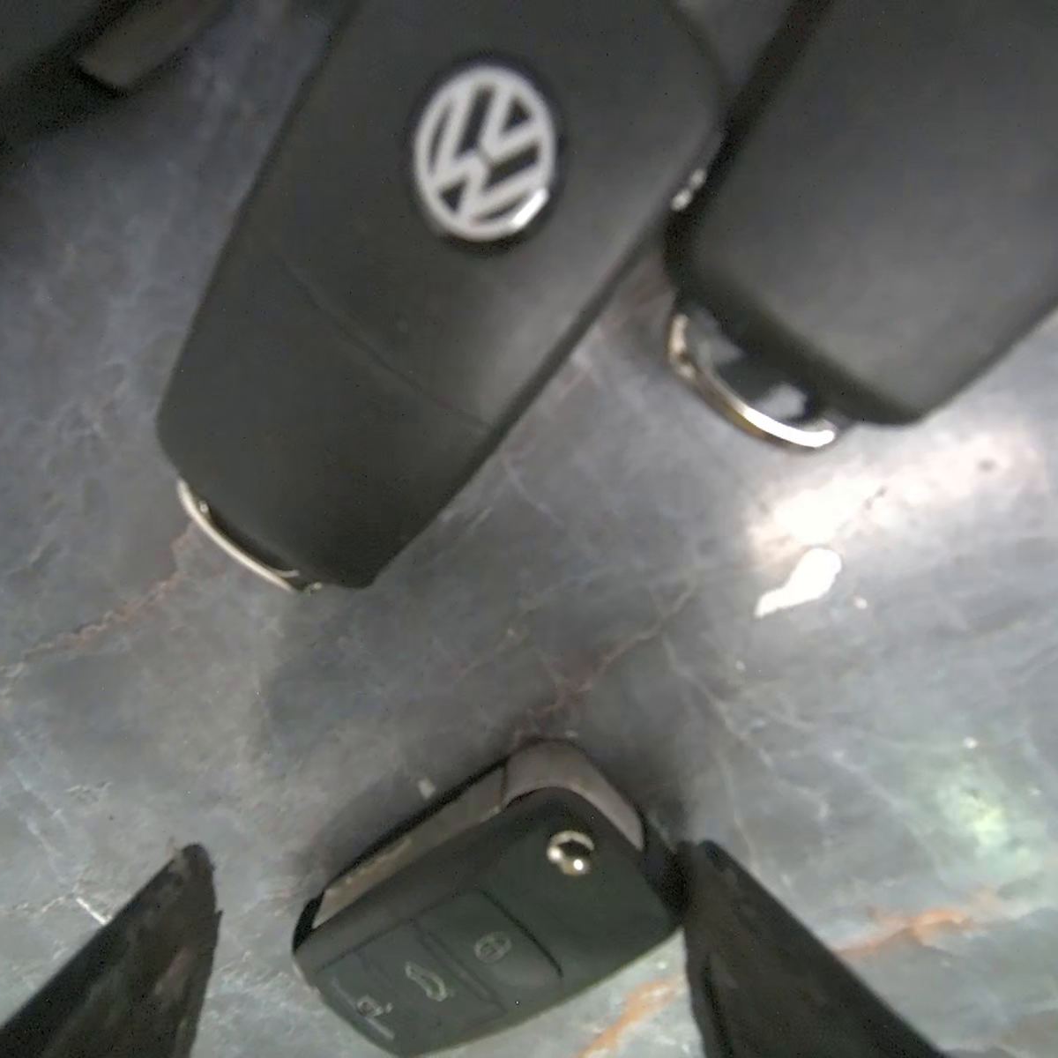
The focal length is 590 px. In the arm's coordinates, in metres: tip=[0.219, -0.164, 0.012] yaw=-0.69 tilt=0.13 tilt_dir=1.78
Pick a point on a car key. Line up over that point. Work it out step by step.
Car key: at (486, 925)
Going straight down, the gripper lands at: (445, 870)
Error right in the image ≈ 0.006 m
Error up in the image ≈ 0.000 m
Image right, in the arm's axes = (cos(yaw), sin(yaw)) = (cos(-0.69), sin(-0.69)) = (0.771, -0.637)
Image up, in the arm's axes = (-sin(yaw), cos(yaw)) = (0.637, 0.771)
Move = error right × image right + error up × image up = 0.006 × (0.771, -0.637) + 0.000 × (0.637, 0.771) = (0.005, -0.004) m
New position = tip + move = (0.219, -0.164) + (0.005, -0.004) = (0.224, -0.168) m
Length of the move = √(0.005² + (-0.004)²) = 0.006 m
Lined up before the move (within 0.02 m)? 0.006 < 0.02, so yes
